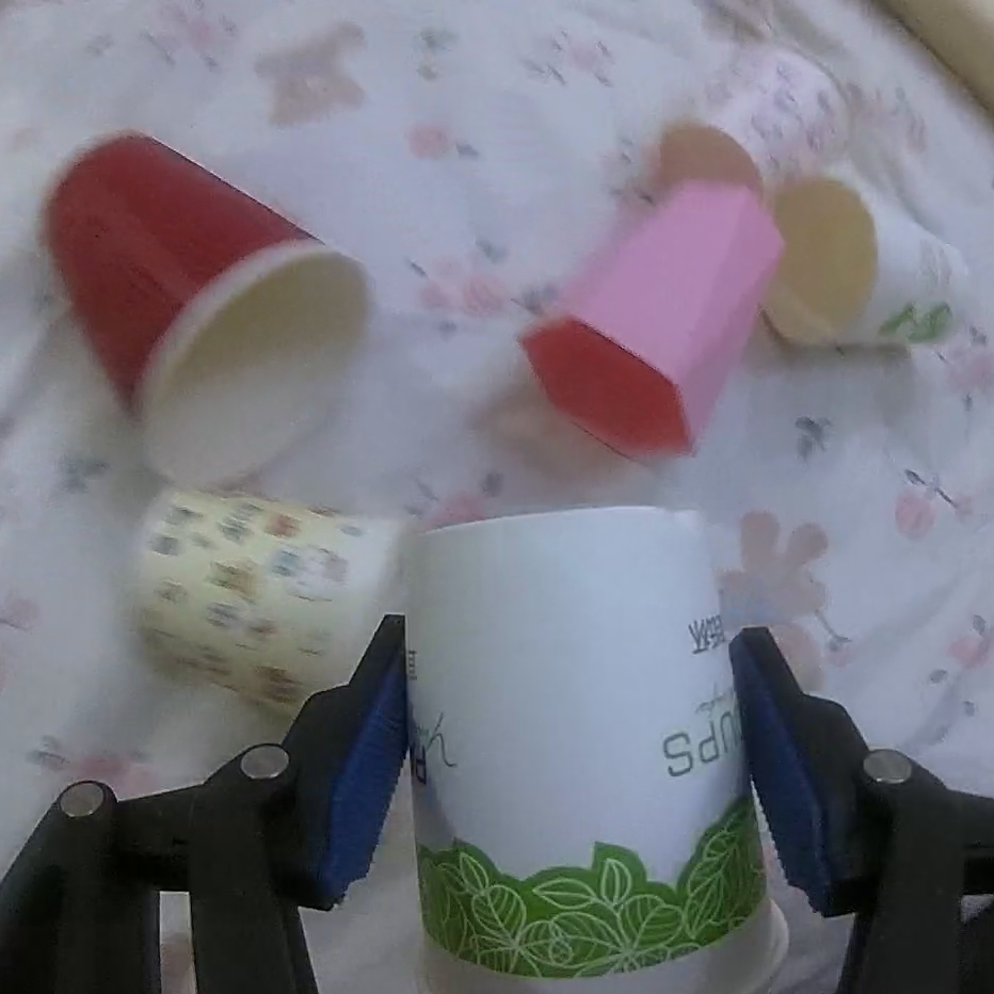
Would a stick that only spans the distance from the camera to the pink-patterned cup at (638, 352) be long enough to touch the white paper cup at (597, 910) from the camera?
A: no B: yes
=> B
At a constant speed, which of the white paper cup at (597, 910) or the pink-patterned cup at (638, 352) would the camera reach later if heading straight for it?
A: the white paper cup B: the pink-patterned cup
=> B
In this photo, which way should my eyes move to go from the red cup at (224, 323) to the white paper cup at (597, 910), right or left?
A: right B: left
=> A
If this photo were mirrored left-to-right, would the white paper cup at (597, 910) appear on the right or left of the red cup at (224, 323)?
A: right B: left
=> B
